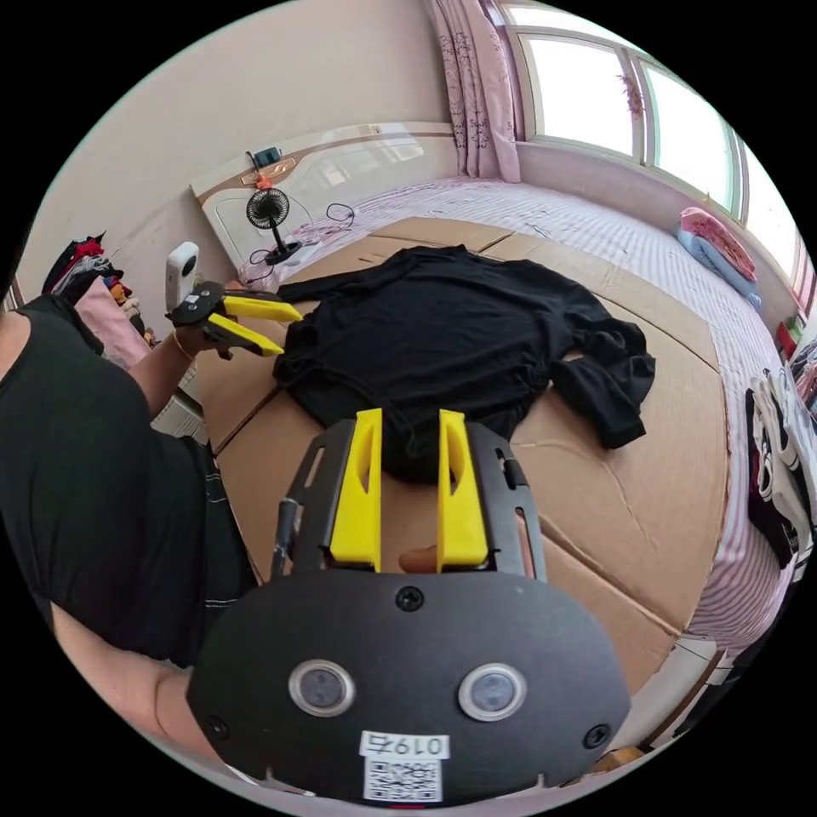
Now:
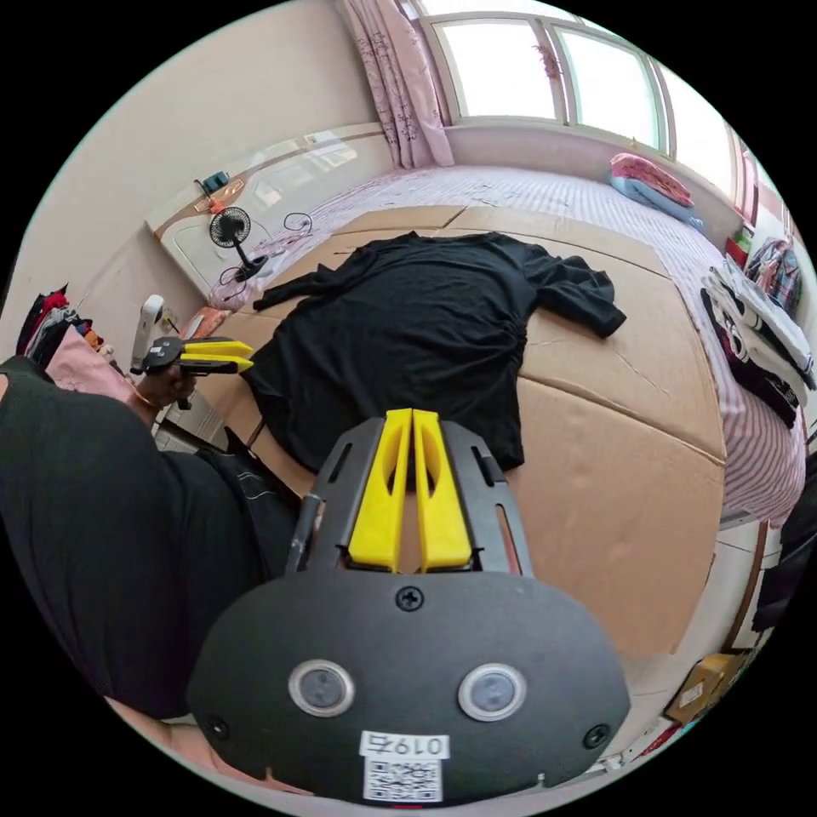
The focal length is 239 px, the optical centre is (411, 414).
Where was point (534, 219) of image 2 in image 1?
[582, 263]
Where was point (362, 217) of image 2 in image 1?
[404, 221]
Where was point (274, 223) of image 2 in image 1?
[318, 209]
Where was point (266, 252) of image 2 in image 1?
[303, 238]
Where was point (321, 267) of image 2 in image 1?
[336, 275]
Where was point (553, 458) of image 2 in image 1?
hidden
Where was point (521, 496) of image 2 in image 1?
hidden
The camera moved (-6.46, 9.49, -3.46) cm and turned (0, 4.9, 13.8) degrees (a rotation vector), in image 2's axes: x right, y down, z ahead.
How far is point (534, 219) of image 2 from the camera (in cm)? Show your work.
Match in image 1: (582, 263)
Lens distortion: too large to triangulate
Depth ≈ 50.1 cm
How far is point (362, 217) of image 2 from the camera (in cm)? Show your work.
Match in image 1: (404, 221)
Lens distortion: too large to triangulate
Depth ≈ 77.8 cm
